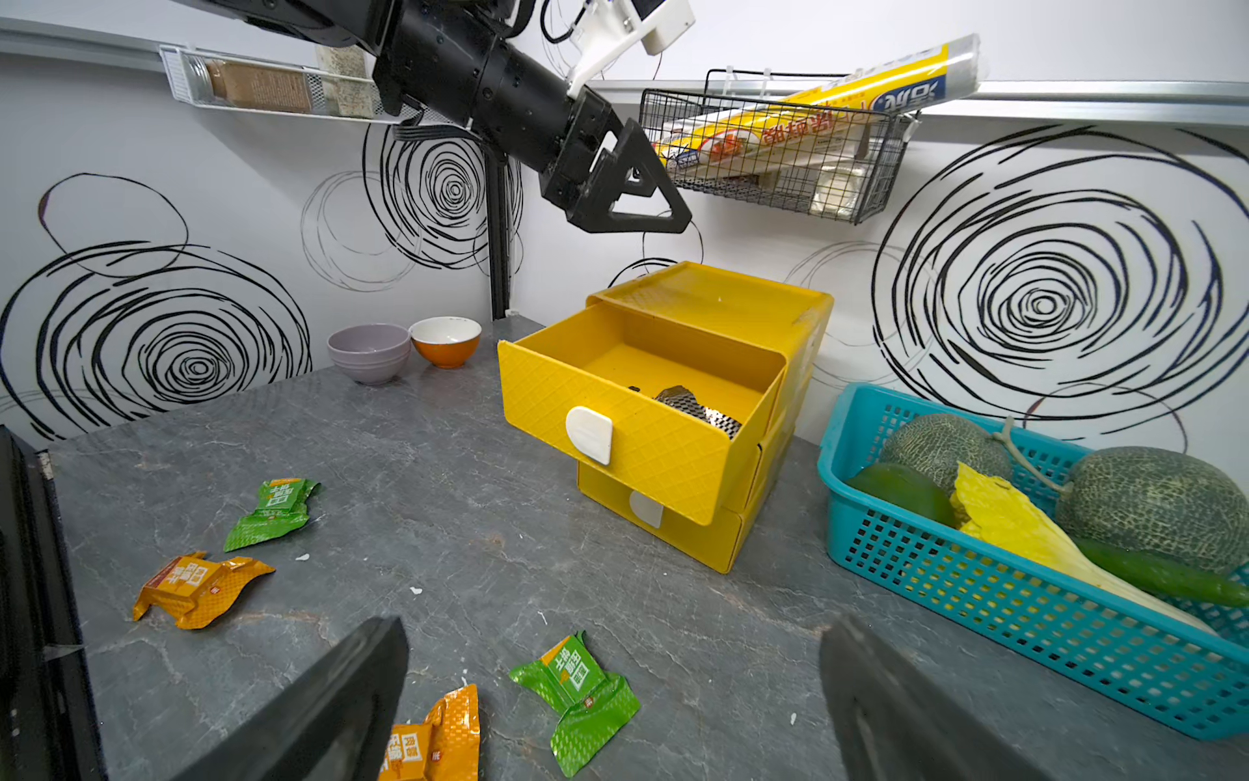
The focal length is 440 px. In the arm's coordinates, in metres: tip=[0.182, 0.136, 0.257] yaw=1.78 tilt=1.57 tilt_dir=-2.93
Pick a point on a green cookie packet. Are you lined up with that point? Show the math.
Green cookie packet: at (592, 698)
Where the gripper would land if lowered vertically: below the image
Gap right in the image ≈ -0.002 m
Gap up in the image ≈ 0.125 m
Image right, in the arm's axes = (cos(yaw), sin(yaw)) = (cos(1.78), sin(1.78)) = (-0.208, 0.978)
Image up, in the arm's axes = (-sin(yaw), cos(yaw)) = (-0.978, -0.208)
Move = gap right × image right + gap up × image up = -0.002 × (-0.208, 0.978) + 0.125 × (-0.978, -0.208) = (-0.122, -0.028) m
New position = tip + move = (0.182, 0.136) + (-0.122, -0.028) = (0.060, 0.108) m
Distance to move = √((-0.122)² + (-0.028)²) = 0.125 m
Lined up (within 0.02 m)? 0.125 ≥ 0.02, so no
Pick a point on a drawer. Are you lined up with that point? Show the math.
Drawer: at (644, 459)
Where the gripper would land if lowered vertically: below the image
Gap right in the image ≈ 0.023 m
Gap up in the image ≈ 0.173 m
Image right, in the arm's axes = (cos(yaw), sin(yaw)) = (cos(1.78), sin(1.78)) = (-0.208, 0.978)
Image up, in the arm's axes = (-sin(yaw), cos(yaw)) = (-0.978, -0.208)
Move = gap right × image right + gap up × image up = 0.023 × (-0.208, 0.978) + 0.173 × (-0.978, -0.208) = (-0.174, -0.013) m
New position = tip + move = (0.182, 0.136) + (-0.174, -0.013) = (0.008, 0.123) m
Distance to move = √((-0.174)² + (-0.013)²) = 0.174 m
Lined up (within 0.02 m)? 0.174 ≥ 0.02, so no
